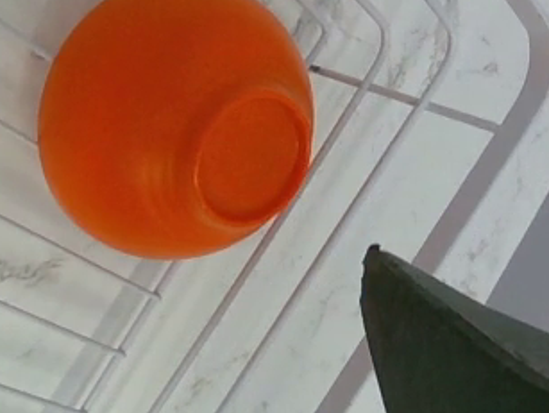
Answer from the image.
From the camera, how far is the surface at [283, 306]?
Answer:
38.0 centimeters
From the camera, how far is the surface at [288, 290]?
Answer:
37.9 centimeters
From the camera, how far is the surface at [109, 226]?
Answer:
24.3 centimeters
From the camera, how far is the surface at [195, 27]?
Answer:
22.3 centimeters
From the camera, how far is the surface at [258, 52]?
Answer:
23.5 centimeters
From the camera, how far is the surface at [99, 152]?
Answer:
22.6 centimeters
